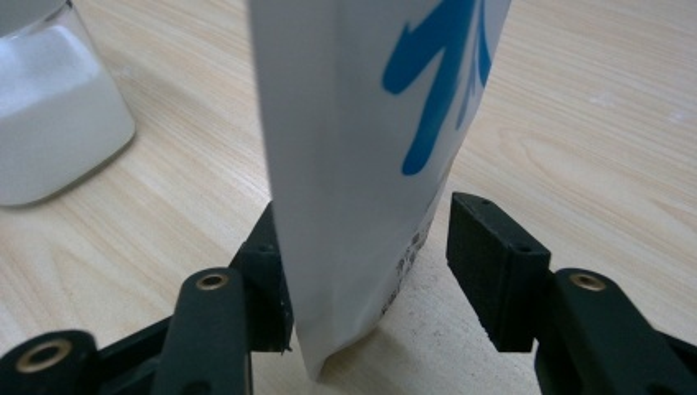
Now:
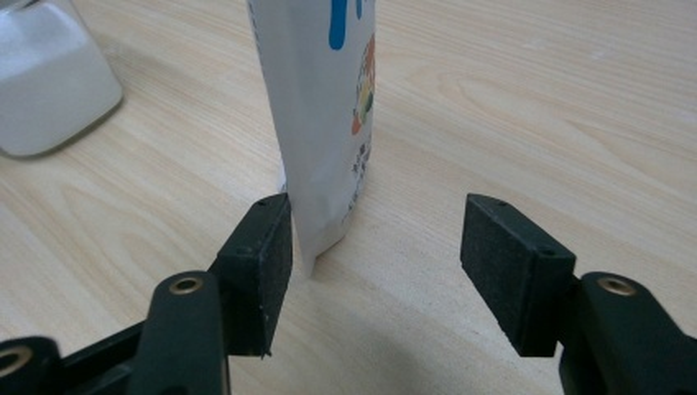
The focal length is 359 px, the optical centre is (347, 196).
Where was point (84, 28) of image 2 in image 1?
[97, 56]
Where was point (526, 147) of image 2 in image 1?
[609, 232]
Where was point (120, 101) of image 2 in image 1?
[132, 138]
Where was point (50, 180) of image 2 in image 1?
[39, 238]
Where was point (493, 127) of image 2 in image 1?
[568, 203]
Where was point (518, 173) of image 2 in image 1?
[603, 268]
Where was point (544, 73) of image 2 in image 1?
[618, 136]
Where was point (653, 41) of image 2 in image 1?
out of view
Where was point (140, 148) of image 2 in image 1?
[152, 203]
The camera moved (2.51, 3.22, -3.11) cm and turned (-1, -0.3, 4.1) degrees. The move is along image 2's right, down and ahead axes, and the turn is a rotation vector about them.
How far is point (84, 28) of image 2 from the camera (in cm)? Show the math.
In image 1: (97, 56)
Lens distortion: small
Corrected for the turn = (97, 56) rotated by (1, 0.3, -4.1) degrees = (89, 68)
Disparity in y = 68 - 28 = 40 px
Pixels from centre = 68 - 196 = -128 px
Depth = (focal length * move down - pixels from centre * move ahead) / disparity = (359 * 3.22 - (-128) * (-3.11)) / 40 = (1155.98 - 398.08) / 40 = 757.9 / 40 = 18.9 cm
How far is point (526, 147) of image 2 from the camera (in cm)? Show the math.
In image 1: (609, 232)
Lens distortion: small
Corrected for the turn = (609, 232) rotated by (1, 0.3, -4.1) degrees = (613, 207)
Disparity in x = 613 - 526 = 87 px
Pixels from centre = 613 - 347 = 266 px
Depth = (focal length * move right - pixels from centre * move ahead) / disparity = (359 * 2.51 - 266 * (-3.11)) / 87 = (901.09 - (-827.26)) / 87 = 1728.35 / 87 = 19.9 cm
